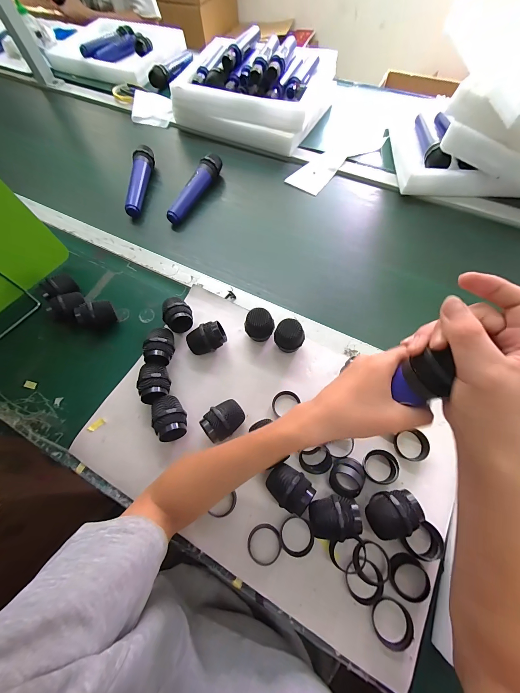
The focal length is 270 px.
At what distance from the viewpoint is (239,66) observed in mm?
678

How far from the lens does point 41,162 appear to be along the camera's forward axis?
2.679 ft

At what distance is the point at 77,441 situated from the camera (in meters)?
0.422

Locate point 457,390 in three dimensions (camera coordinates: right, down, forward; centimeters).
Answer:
(14.8, 3.3, 20.2)

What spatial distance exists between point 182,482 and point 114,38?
1.343 meters

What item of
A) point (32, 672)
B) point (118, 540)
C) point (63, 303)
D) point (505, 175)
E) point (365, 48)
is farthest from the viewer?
point (365, 48)

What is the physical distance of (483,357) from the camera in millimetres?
185

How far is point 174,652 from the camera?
11.53 inches

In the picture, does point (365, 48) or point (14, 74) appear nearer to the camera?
point (14, 74)

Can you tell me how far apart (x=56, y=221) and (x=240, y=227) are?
418 millimetres

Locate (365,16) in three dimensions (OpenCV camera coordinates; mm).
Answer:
(682, -2139, 1748)

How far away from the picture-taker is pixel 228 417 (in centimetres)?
38.0

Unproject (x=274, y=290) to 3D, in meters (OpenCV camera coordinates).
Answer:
(0.029, -0.110, 0.535)

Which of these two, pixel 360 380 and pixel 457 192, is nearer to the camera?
pixel 360 380

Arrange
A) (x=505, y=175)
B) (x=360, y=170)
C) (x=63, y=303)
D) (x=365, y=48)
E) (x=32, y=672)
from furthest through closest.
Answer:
(x=365, y=48)
(x=360, y=170)
(x=505, y=175)
(x=63, y=303)
(x=32, y=672)

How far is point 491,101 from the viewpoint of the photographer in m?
0.473

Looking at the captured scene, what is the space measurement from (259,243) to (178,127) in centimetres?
48.9

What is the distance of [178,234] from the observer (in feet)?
1.969

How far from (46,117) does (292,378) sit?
45.34 inches

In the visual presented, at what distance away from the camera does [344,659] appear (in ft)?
1.016

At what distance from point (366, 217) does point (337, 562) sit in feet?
2.081

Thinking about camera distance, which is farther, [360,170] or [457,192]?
[360,170]

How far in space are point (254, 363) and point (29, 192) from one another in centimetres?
87.0
